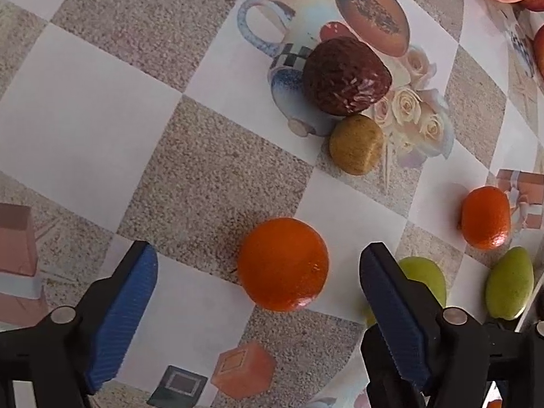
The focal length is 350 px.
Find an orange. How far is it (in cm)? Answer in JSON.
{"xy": [282, 261], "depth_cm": 11.8}
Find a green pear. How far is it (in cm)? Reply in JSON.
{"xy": [510, 281], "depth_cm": 17.6}
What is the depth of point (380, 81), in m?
0.132
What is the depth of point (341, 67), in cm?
12.5
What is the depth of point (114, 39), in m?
0.125
